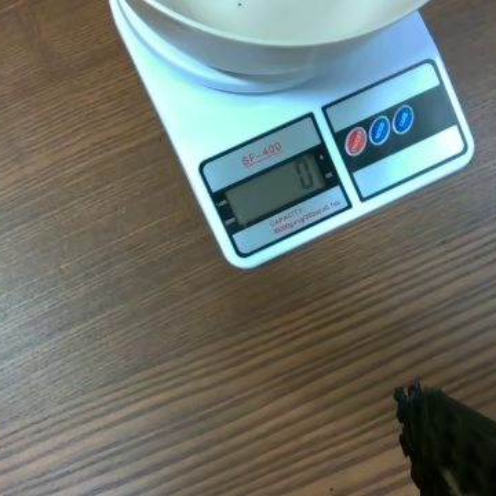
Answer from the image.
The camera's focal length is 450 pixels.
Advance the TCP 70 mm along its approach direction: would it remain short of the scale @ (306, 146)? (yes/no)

yes

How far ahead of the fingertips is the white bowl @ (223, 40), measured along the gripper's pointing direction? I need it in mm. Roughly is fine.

approx. 102 mm

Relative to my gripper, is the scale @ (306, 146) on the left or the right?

right

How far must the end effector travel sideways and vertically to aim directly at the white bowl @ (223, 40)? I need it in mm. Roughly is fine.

7 mm to the right, then 69 mm up

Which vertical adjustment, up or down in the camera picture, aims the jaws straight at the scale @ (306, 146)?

up

